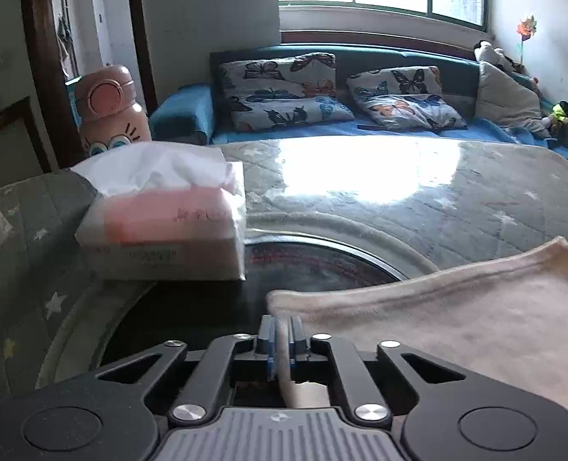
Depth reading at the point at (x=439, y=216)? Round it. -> 28 centimeters.
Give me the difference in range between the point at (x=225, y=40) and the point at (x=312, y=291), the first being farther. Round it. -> 130 centimeters.
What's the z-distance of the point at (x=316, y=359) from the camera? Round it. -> 10 centimeters.
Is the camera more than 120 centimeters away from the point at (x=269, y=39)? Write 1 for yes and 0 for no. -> 1
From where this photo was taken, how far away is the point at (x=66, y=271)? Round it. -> 24 centimeters.
